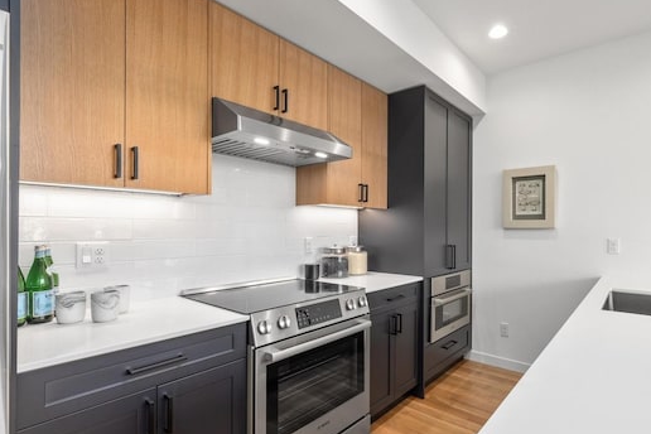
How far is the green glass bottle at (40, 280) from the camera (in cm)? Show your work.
Opposite edges: (38, 245), (41, 323)
True size ≈ 29.8 cm
Size in pixels = √((41 − 38)² + (323 − 245)²) = 78 px
Focal length ≈ 360 px
Depth = focal length × true size / size in pixels = 360 × 29.8 / 78 = 137.5 cm
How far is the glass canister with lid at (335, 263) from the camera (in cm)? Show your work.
Opposite edges: (334, 245), (334, 278)
True size ≈ 24.3 cm
Size in pixels = 278 − 245 = 33 px
Depth = focal length × true size / size in pixels = 360 × 24.3 / 33 = 265.1 cm
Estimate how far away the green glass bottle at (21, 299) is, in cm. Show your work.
Opposite edges: (20, 266), (19, 326)
True size ≈ 21.8 cm
Size in pixels = √((20 − 19)² + (326 − 266)²) = 60 px
Depth = focal length × true size / size in pixels = 360 × 21.8 / 60 = 130.8 cm
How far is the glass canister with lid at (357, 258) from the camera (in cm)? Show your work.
Opposite edges: (357, 245), (357, 275)
True size ≈ 23.7 cm
Size in pixels = 275 − 245 = 30 px
Depth = focal length × true size / size in pixels = 360 × 23.7 / 30 = 284.4 cm
